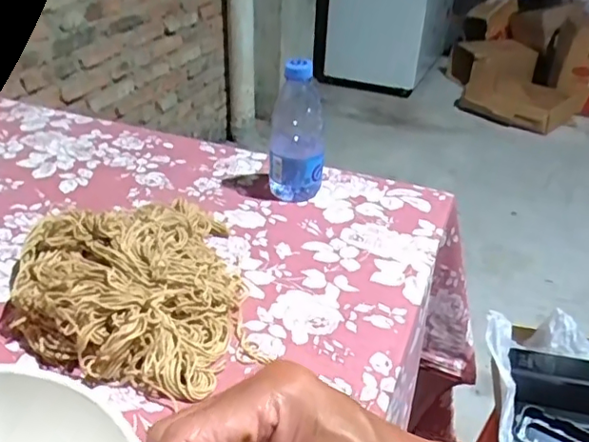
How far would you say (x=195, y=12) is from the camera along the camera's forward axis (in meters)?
2.484

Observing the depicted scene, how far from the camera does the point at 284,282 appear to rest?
558 mm

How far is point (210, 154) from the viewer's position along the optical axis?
793mm

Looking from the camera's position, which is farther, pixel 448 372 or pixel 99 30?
pixel 99 30

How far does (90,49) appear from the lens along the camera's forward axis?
1.826m

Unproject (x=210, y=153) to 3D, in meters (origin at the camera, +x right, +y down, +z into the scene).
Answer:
(-0.117, -0.094, 0.797)

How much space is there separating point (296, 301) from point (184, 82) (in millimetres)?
1984

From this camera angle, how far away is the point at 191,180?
2.389ft

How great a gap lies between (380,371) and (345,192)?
0.298 m

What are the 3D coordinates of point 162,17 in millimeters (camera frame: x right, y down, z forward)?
(-513, -788, 2208)

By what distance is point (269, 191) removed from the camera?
70.5cm

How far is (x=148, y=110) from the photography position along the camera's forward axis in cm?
220.2

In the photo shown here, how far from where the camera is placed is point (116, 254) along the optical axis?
0.479 meters

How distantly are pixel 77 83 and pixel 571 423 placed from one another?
1.595 meters

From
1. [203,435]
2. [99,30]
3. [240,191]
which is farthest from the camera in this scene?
[99,30]

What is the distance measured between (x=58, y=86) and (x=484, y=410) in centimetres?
147.4

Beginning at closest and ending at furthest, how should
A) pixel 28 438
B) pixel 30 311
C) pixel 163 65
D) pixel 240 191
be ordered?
pixel 28 438
pixel 30 311
pixel 240 191
pixel 163 65

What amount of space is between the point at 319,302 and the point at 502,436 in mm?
304

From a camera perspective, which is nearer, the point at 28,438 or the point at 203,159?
the point at 28,438

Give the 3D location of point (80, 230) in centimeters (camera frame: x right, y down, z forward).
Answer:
(-19.3, 0.8, 51.2)

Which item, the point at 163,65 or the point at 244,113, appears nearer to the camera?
the point at 163,65

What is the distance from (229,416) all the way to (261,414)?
0.040 feet

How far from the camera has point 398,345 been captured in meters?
0.494
